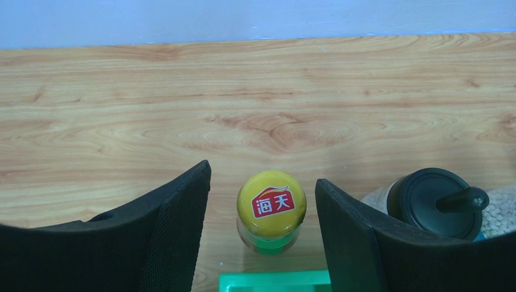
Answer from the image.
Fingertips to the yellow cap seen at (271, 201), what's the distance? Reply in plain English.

Right now, the yellow cap seen at (271, 201) is 2.9 centimeters from the gripper tips.

